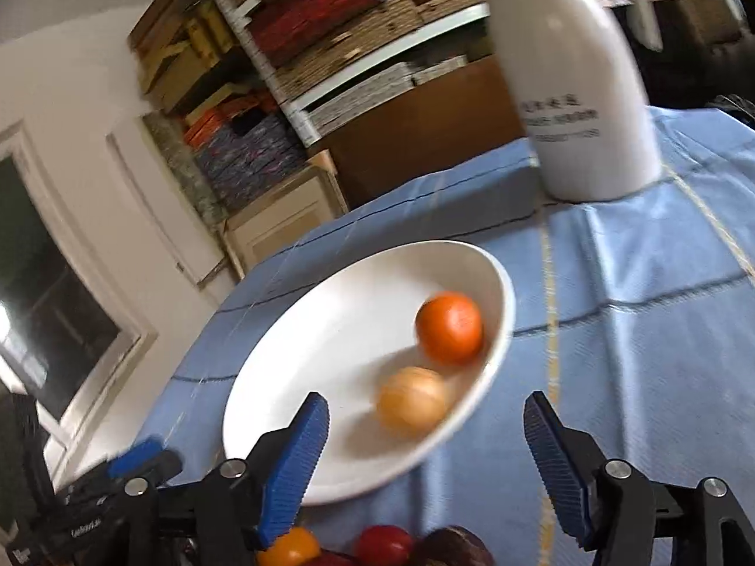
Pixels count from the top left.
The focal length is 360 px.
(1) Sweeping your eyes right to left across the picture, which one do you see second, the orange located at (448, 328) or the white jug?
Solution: the orange
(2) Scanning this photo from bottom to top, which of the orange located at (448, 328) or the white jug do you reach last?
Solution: the white jug
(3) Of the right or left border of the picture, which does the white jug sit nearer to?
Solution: right
